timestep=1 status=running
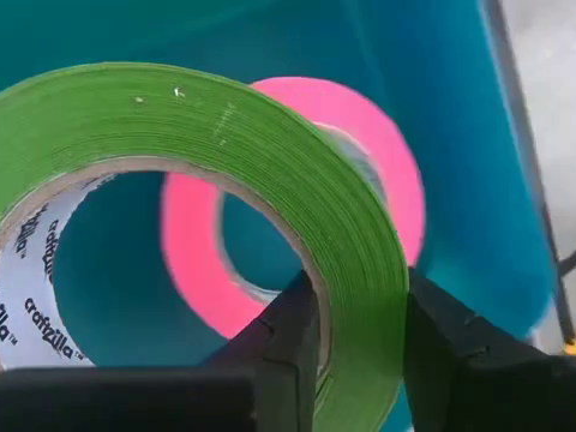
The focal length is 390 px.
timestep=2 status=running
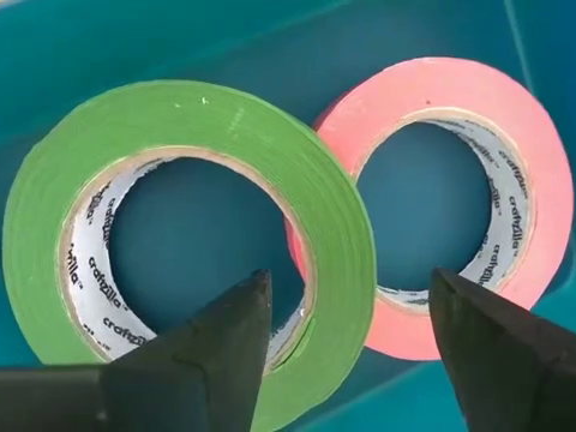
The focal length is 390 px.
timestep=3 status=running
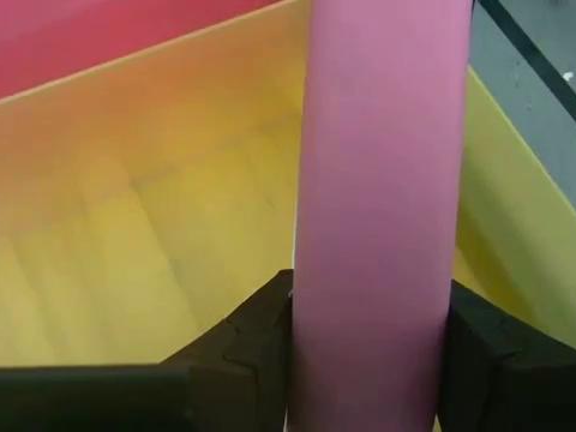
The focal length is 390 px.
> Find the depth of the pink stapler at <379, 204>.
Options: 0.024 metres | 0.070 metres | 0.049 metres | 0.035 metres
0.070 metres
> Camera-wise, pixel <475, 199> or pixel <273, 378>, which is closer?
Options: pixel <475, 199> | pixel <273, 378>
pixel <273, 378>
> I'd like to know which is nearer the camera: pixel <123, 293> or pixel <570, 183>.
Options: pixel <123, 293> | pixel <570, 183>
pixel <123, 293>
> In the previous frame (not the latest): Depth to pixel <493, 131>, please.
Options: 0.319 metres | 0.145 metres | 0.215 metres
0.145 metres
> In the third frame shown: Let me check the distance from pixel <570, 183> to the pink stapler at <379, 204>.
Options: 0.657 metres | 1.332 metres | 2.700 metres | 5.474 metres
1.332 metres
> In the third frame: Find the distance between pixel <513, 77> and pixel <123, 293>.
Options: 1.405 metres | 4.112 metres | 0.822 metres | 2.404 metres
1.405 metres
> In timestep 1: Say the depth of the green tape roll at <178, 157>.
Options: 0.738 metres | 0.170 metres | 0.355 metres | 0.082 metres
0.082 metres
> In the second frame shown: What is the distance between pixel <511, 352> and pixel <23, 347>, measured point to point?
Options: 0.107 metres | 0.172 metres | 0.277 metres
0.172 metres
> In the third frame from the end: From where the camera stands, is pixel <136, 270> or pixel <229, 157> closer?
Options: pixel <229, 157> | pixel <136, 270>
pixel <229, 157>
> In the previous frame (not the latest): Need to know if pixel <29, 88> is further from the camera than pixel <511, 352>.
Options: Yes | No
Yes
